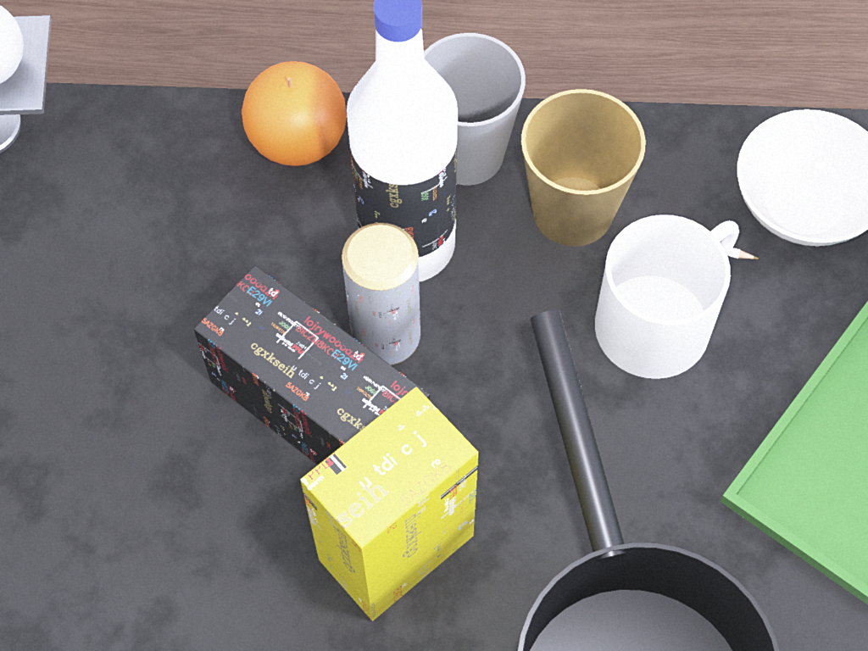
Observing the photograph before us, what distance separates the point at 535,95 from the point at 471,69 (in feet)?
3.569

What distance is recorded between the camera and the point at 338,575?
1.103 meters

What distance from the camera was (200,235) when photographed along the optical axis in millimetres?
1250

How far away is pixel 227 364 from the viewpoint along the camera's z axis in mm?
1121

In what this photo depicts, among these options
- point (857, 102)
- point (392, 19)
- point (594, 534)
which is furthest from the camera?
point (857, 102)

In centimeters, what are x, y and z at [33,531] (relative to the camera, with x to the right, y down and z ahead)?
(-29.2, 15.0, 114.3)

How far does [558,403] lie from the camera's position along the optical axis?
106.7cm

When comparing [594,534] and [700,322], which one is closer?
[594,534]

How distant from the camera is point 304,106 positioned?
3.990 feet

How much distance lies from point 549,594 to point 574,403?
0.424 ft

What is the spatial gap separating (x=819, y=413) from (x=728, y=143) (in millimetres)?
245

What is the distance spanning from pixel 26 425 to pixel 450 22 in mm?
1340

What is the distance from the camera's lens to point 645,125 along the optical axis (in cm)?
129.3

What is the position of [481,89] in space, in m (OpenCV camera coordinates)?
(0.038, -0.188, 1.251)

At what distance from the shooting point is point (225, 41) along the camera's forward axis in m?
2.352

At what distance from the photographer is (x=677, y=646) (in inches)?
43.32
